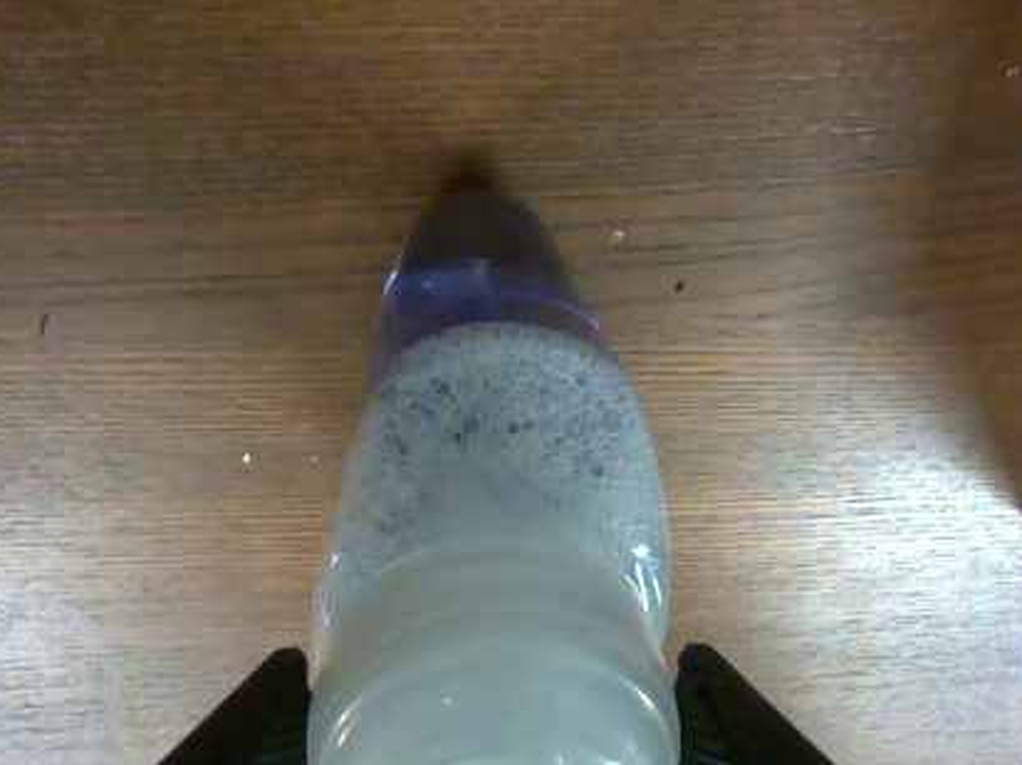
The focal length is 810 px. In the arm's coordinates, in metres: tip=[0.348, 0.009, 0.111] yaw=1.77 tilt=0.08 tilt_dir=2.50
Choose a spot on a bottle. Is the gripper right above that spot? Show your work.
Bottle: at (491, 724)
Spot straight below the gripper: (494, 689)
Error right in the image ≈ -0.001 m
Error up in the image ≈ 0.009 m (measured parallel to the ground, though from here the point appears below the landing spot)
Image right, in the arm's axes = (cos(yaw), sin(yaw)) = (cos(1.77), sin(1.77)) = (-0.198, 0.980)
Image up, in the arm's axes = (-sin(yaw), cos(yaw)) = (-0.980, -0.198)
Move = error right · image right + error up · image up = -0.001 · (-0.198, 0.980) + 0.009 · (-0.980, -0.198) = (-0.009, -0.003) m
Target = tip + move = (0.348, 0.009) + (-0.009, -0.003) = (0.339, 0.006) m
Distance to move = √((-0.009)² + (-0.003)²) = 0.009 m
Lined up (within 0.02 m)? 0.009 < 0.02, so yes
